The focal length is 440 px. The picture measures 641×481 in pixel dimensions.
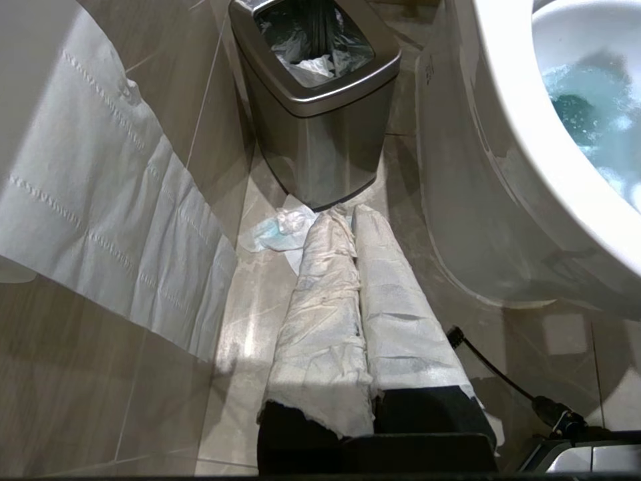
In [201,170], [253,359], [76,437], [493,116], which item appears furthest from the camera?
[253,359]

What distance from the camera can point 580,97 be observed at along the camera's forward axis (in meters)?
0.621

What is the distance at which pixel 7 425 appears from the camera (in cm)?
27.2

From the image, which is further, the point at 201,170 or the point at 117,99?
the point at 201,170

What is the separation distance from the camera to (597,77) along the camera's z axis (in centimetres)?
60.1

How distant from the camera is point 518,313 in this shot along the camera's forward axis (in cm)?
73.6

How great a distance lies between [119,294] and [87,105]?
0.337 ft

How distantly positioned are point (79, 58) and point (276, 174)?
2.034 feet

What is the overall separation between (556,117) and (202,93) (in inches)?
16.73

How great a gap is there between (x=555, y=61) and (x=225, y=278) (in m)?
0.516

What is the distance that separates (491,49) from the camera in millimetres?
430

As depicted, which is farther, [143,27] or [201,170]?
[201,170]

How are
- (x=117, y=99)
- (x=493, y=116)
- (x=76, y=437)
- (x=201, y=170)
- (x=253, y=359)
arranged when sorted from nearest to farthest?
1. (x=117, y=99)
2. (x=76, y=437)
3. (x=493, y=116)
4. (x=201, y=170)
5. (x=253, y=359)

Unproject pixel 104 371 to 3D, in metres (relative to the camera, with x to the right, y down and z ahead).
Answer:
(-0.198, 0.120, 0.388)

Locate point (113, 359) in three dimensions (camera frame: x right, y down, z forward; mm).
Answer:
(-196, 113, 402)

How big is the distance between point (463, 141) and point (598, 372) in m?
0.463

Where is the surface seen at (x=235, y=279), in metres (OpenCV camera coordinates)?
(-0.157, 0.072, 0.793)

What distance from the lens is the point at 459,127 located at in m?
0.520

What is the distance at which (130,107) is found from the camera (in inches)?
8.94

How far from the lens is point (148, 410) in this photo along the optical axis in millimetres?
486

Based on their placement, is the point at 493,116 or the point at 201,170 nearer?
the point at 493,116

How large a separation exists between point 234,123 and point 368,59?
0.253 meters

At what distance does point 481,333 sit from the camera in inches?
28.47
